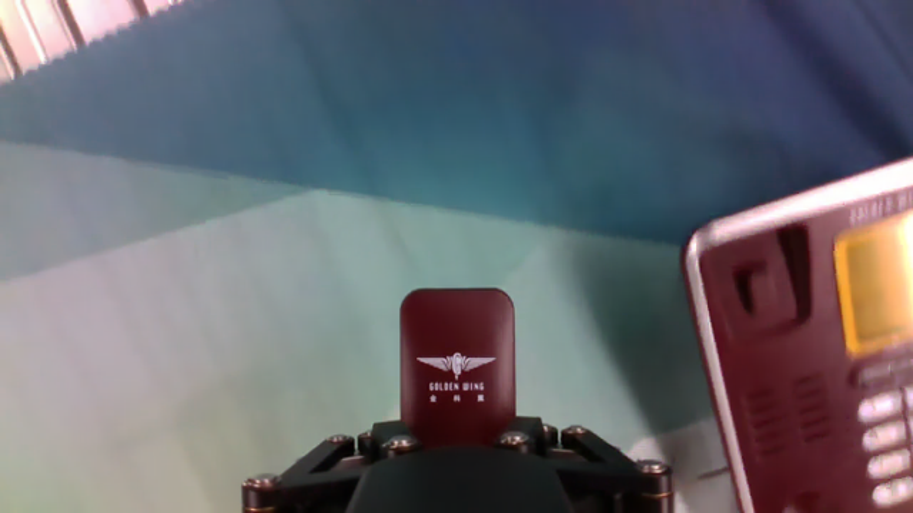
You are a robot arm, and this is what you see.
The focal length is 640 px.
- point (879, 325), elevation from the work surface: 4.7 centimeters.
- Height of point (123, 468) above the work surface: 0.0 centimeters.
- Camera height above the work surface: 37.2 centimeters.
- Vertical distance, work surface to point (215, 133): 0.0 centimeters.
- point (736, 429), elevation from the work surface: 3.8 centimeters.
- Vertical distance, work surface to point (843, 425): 4.1 centimeters.
